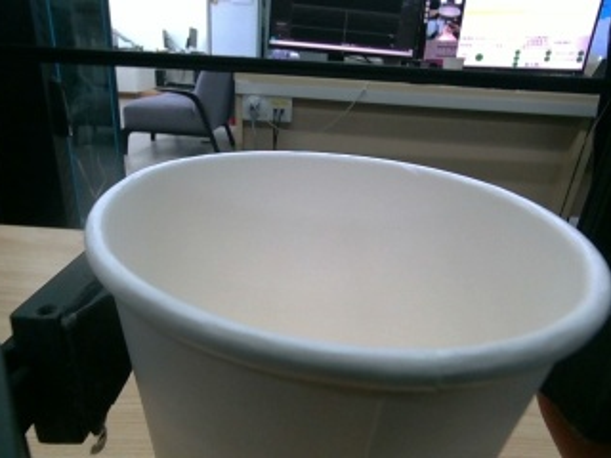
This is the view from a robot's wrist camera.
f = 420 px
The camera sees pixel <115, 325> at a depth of 7.1 cm.
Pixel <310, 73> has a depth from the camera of 103.2 cm.
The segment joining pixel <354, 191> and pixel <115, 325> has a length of 6.7 cm.
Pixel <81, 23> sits 149.6 cm from the camera.
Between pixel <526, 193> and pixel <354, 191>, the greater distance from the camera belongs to pixel <526, 193>.
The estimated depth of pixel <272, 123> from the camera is 143.7 cm.
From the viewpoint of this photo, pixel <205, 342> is 4.4 cm away.
